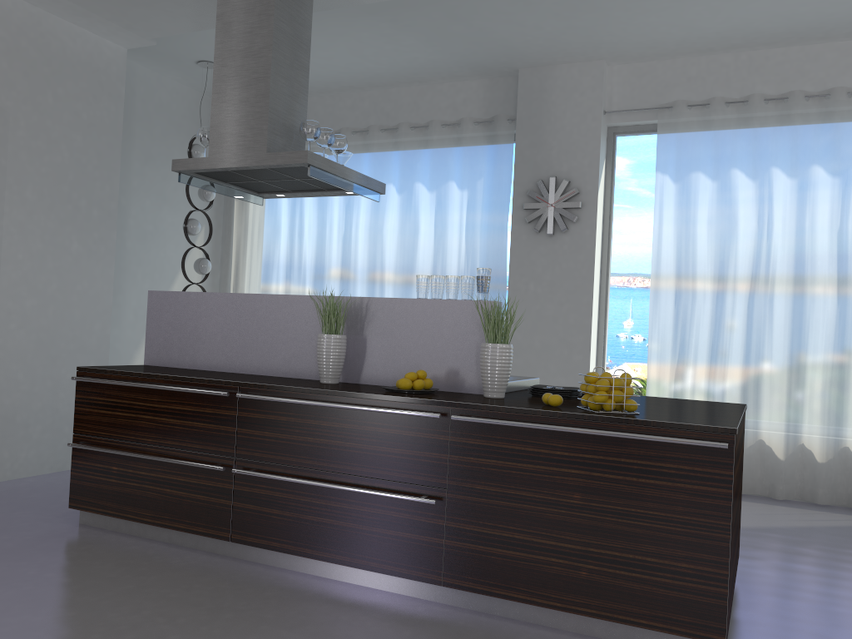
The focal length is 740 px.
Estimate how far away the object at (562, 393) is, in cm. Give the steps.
Edges: (530, 394), (581, 394)
True size ≈ 24.6 cm
Apparent size = 581 − 530 = 51 px
Distance from the camera = focal length × true size ÷ apparent size = 740 × 24.6 ÷ 51 = 356.9 cm
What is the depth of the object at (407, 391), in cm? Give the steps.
Edges: (383, 388), (437, 391)
True size ≈ 24.9 cm
Apparent size = √((437 − 383)² + (391 − 388)²) = 54 px
Distance from the camera = focal length × true size ÷ apparent size = 740 × 24.9 ÷ 54 = 341.2 cm
